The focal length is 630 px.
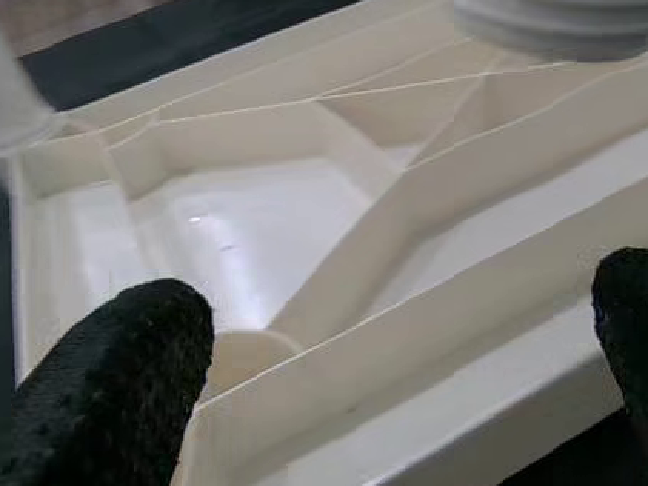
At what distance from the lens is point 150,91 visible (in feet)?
1.28

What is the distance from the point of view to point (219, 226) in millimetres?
314

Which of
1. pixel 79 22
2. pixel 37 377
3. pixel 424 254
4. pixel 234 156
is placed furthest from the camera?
pixel 79 22

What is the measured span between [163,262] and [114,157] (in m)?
0.11

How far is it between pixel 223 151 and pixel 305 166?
0.165 ft

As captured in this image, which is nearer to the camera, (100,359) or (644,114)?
(100,359)

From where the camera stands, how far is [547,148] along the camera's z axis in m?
0.27

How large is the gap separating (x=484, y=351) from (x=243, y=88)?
0.821 feet

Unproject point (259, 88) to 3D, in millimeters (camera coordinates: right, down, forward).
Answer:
(-40, -96, 392)

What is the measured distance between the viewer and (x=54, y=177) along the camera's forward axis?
0.38 metres

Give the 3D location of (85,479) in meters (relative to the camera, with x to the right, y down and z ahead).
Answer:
(-0.023, 0.023, 0.062)

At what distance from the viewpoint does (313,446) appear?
192 millimetres

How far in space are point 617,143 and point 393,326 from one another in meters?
0.16

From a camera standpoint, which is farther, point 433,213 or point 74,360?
point 433,213

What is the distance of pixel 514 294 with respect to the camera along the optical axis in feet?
0.67

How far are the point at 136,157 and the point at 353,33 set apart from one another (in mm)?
162

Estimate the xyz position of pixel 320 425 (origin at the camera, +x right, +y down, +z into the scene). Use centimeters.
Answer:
(-0.1, 5.7, 19.7)

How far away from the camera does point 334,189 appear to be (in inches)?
12.66

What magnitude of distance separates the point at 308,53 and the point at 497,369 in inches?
10.62

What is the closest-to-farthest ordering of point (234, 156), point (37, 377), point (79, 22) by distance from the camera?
1. point (37, 377)
2. point (234, 156)
3. point (79, 22)

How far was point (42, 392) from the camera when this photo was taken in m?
0.07

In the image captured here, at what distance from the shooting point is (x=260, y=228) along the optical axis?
307mm

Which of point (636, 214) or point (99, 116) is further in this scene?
point (99, 116)
